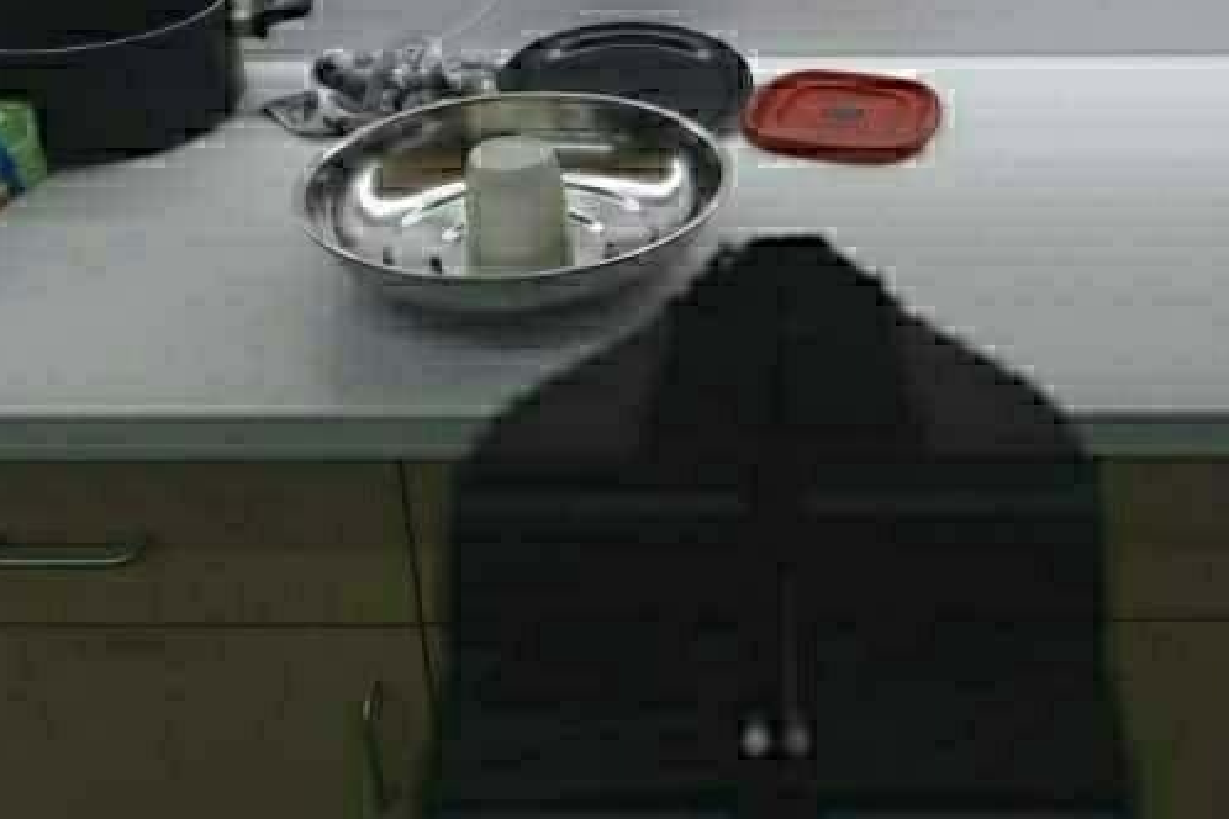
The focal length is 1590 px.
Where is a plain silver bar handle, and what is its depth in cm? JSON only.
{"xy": [72, 558], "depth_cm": 99.5}
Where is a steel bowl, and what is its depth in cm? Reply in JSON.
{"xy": [378, 201], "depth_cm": 115.4}
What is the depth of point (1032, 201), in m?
1.20
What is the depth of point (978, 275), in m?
1.09
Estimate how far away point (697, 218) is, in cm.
106.7
